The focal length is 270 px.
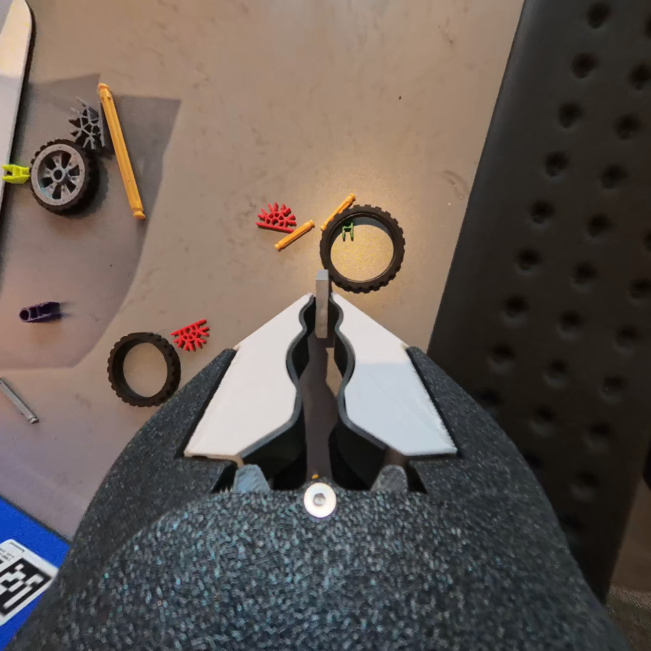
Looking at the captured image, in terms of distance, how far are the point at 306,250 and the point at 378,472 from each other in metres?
0.12

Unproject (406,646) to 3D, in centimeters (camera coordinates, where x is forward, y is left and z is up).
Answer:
(3.6, -1.1, -4.3)

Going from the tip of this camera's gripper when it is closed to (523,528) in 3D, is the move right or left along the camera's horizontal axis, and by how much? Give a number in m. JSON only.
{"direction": "right", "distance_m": 0.037}

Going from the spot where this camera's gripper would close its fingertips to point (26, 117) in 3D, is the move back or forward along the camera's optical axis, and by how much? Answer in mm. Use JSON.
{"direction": "forward", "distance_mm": 30}

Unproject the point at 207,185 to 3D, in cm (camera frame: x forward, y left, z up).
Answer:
(16.5, 7.1, 8.4)

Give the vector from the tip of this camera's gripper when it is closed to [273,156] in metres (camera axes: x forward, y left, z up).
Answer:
(0.008, 0.031, 0.083)

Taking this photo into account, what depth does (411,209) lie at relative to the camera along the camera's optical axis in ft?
0.49

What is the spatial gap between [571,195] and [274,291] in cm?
14.8

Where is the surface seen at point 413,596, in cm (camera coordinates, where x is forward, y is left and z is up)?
(4.0, -1.3, -4.0)

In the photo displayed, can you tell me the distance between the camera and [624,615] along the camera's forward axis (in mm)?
750

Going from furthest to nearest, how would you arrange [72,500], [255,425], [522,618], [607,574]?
[72,500]
[607,574]
[255,425]
[522,618]

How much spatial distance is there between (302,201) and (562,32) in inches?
5.35

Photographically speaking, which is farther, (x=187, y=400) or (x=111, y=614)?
(x=187, y=400)

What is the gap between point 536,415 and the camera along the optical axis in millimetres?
121

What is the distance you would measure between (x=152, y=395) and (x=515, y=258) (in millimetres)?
210

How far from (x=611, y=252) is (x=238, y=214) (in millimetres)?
184

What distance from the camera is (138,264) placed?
171 millimetres

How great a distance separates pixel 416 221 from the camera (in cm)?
14.9

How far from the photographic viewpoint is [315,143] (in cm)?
15.6

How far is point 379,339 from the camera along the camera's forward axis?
0.10m

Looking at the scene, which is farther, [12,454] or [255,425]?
[12,454]

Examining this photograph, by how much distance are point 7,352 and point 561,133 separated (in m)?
0.34

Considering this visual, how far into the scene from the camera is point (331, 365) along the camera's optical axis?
0.15m

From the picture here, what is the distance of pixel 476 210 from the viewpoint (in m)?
0.13

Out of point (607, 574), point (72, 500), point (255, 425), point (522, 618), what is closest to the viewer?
point (522, 618)

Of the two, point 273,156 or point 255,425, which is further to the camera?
point 273,156

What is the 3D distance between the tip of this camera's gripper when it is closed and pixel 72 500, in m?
0.21
